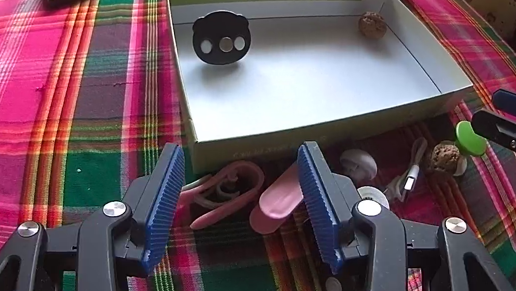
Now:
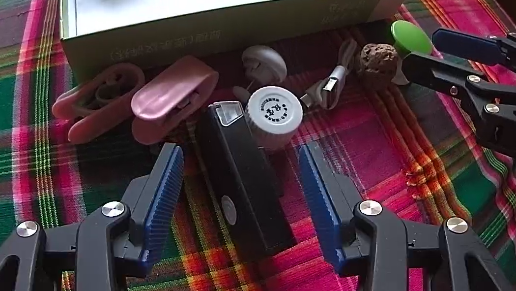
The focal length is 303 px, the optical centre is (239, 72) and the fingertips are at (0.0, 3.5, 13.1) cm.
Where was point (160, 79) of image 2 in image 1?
[281, 180]
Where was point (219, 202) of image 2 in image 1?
[322, 280]
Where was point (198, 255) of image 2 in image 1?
out of view
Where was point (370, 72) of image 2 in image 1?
[438, 171]
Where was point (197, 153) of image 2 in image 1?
[302, 239]
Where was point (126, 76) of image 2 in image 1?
[245, 172]
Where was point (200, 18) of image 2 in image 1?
[313, 128]
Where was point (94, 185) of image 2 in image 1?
[212, 266]
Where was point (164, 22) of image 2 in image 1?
[284, 132]
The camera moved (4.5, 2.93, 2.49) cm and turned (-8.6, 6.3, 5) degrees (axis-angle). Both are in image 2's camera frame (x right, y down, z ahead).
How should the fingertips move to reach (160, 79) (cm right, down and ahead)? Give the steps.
Same point in image 1: (281, 180)
Lens distortion: small
With the camera's turn undone = (281, 180) rotated by (8.6, -6.3, -5) degrees = (253, 128)
Shift in x = 253 - 160 = 93 px
Pixels from centre = 253 - 239 = 14 px
Depth = (focal length * move right - pixels from centre * move ahead) / shift = (303 * 4.5 - 14 * 2.49) / 93 = (1363.5 - 34.86) / 93 = 1328.64 / 93 = 14.3 cm
Right of the camera = (x - centre x) * depth / focal length = (160 - 239) * 14.3 / 303 = -3.7 cm
Down from the camera = (y - centre y) * depth / focal length = (79 - 72) * 14.3 / 303 = 0.3 cm
From the fingertips = (right, down, depth) - fingertips = (-3.7, 0.3, 14.3) - (0.0, 3.5, 13.1) = (-3.7, -3.2, 1.2) cm
Would closing now pinch that exact spot? no
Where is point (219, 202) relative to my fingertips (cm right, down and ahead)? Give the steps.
Same point in image 1: (322, 280)
Lens distortion: too large to triangulate
Depth by eye ~ 12.0 cm
Right of the camera ~ -0.9 cm
Down from the camera ~ 5.5 cm
From the fingertips = (right, down, depth) - fingertips = (-0.9, 5.5, 12.0) - (0.0, 3.5, 13.1) = (-0.9, 2.0, -1.1) cm
Would closing now pinch that exact spot? maybe
